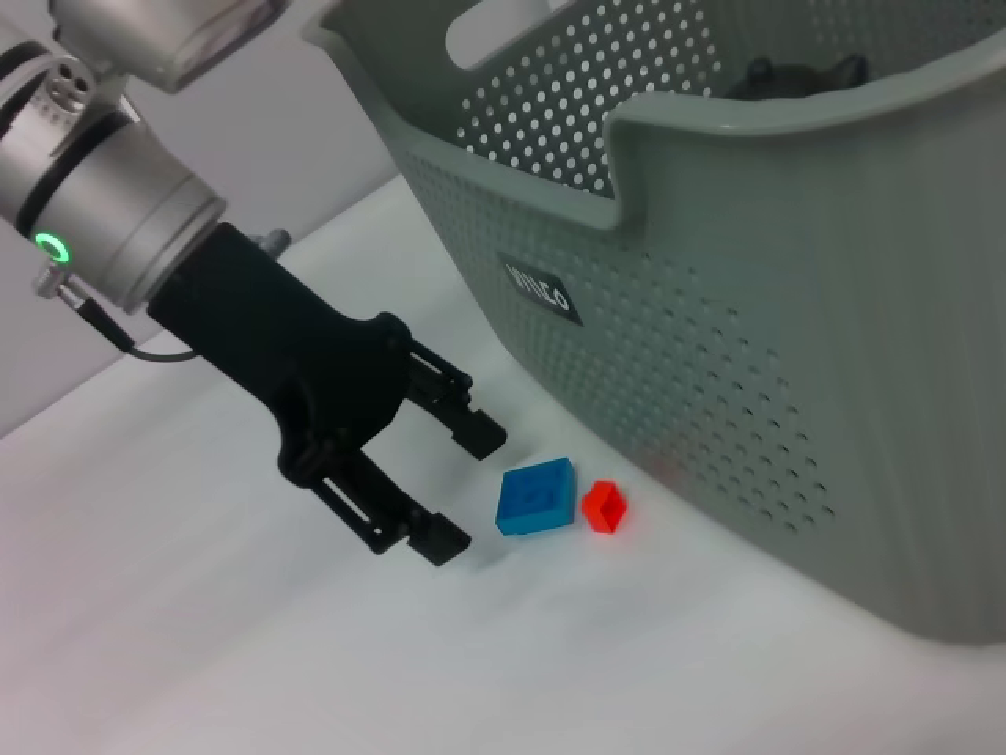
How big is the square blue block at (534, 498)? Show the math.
Physical size: about 3.4 cm
Edges: (499, 506), (576, 489)
Size in pixels = sqrt((576 - 499)^2 + (506 - 489)^2) = 79 px
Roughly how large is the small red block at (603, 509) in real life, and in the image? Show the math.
Physical size: about 1.8 cm
Edges: (591, 525), (618, 491)
Size in pixels = sqrt((618 - 591)^2 + (525 - 491)^2) = 43 px
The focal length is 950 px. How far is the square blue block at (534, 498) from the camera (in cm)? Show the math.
Distance from the camera = focal length * physical size / size in pixels = 950 * 3.4 / 79 = 40.9 cm
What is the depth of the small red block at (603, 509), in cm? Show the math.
Distance from the camera = focal length * physical size / size in pixels = 950 * 1.8 / 43 = 39.8 cm
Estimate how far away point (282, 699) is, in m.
0.402
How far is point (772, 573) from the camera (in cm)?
34.3
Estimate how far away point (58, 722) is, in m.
0.451
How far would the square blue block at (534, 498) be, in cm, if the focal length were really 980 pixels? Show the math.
Distance from the camera = focal length * physical size / size in pixels = 980 * 3.4 / 79 = 42.2 cm
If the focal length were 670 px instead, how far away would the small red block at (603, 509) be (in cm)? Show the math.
Distance from the camera = focal length * physical size / size in pixels = 670 * 1.8 / 43 = 28.0 cm
